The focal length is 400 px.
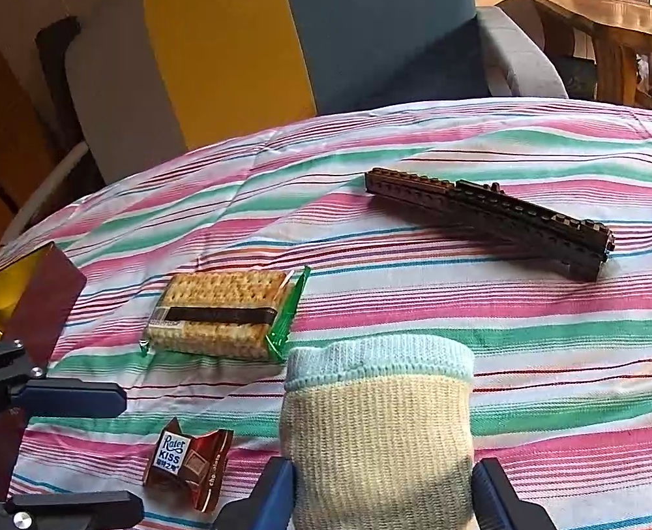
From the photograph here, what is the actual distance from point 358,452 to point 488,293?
12.0 cm

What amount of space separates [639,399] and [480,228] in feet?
0.412

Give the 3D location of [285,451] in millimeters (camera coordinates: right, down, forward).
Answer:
(-14, 58, 116)

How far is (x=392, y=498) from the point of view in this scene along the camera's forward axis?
3.81 inches

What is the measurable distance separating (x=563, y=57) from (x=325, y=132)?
89.5cm

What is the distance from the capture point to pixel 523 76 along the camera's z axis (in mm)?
410

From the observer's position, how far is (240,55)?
85.2cm

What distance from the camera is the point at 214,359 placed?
21.9cm

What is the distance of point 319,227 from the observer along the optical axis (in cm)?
26.8

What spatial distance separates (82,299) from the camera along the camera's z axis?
0.324 meters

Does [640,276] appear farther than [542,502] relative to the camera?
Yes

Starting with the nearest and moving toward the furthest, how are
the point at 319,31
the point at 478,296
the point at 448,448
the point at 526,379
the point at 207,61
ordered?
1. the point at 448,448
2. the point at 526,379
3. the point at 478,296
4. the point at 319,31
5. the point at 207,61

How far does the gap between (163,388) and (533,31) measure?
1.170 meters

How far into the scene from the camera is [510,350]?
16.3 centimetres

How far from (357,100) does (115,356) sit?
77.7 centimetres

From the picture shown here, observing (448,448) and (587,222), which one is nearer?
(448,448)

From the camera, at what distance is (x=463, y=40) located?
72.1 cm

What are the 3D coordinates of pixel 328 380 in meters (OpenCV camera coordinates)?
(0.000, 0.033, 0.114)

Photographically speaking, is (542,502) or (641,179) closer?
(542,502)

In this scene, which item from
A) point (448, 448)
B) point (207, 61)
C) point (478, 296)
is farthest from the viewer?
point (207, 61)

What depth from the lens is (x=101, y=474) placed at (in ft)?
0.607

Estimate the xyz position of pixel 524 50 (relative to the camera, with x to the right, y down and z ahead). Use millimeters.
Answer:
(257, -323, 462)

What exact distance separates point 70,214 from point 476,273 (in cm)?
55.8
